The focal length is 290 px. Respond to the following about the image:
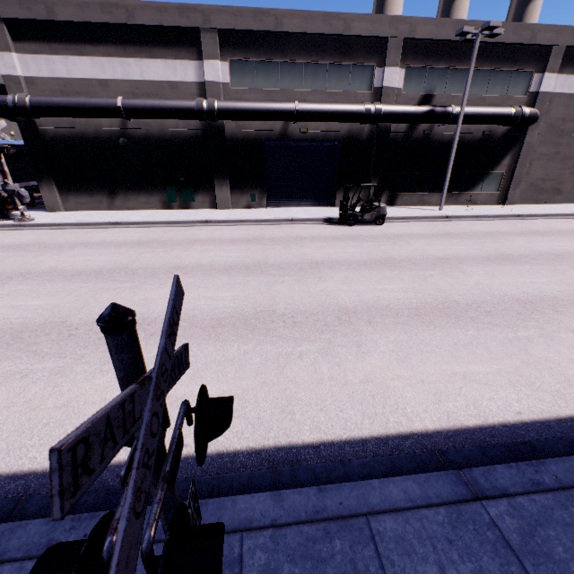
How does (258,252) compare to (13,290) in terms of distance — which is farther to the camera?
(258,252)

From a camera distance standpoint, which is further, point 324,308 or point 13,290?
point 13,290

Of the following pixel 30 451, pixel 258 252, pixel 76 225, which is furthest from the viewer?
pixel 76 225

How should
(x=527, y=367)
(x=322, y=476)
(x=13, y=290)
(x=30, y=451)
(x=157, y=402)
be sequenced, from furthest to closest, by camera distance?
(x=13, y=290), (x=527, y=367), (x=30, y=451), (x=322, y=476), (x=157, y=402)

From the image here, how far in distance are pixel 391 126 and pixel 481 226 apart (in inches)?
347

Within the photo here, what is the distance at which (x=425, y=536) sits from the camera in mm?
2762

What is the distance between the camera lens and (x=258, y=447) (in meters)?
3.89

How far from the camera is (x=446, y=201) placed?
2200 centimetres

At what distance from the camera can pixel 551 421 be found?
429 centimetres

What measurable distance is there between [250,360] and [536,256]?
12675 millimetres

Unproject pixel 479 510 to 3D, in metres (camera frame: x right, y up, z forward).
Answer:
(1.99, -2.31, 2.97)

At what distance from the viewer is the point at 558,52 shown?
1855 cm

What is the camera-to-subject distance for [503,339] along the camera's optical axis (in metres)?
6.25

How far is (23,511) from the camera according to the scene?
3119 millimetres

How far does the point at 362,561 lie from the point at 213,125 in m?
20.6

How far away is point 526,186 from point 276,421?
90.8 ft

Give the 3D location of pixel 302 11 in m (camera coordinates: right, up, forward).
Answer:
(0.89, 15.59, 16.22)

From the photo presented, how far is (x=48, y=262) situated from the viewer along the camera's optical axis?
1073 centimetres

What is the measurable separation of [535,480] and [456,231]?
48.1ft

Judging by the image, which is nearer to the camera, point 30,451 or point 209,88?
point 30,451

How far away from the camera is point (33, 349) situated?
5871 mm

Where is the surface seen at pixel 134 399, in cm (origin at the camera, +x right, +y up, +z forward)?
(-49, -36, 92)

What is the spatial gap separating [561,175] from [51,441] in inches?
1276
